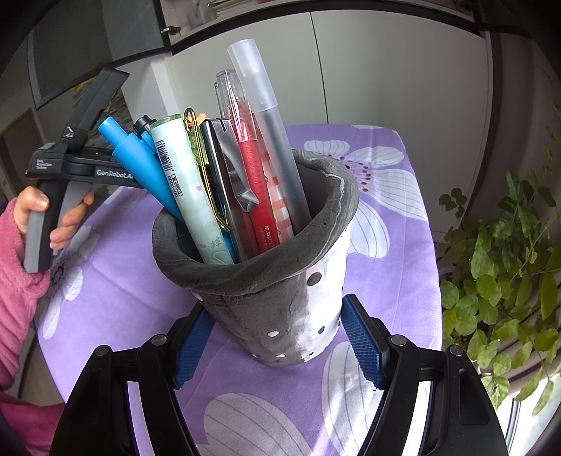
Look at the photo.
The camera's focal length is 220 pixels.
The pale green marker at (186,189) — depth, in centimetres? Close to 6.1 centimetres.
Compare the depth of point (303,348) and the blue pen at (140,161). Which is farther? The farther one is point (303,348).
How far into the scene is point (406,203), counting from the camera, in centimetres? Looks like 19.2 centimetres.
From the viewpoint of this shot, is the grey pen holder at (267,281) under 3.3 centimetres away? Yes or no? no
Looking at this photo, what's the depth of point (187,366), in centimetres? Depth: 7.1 centimetres.
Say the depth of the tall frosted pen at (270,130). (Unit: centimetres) Estimated at 6.6 centimetres.
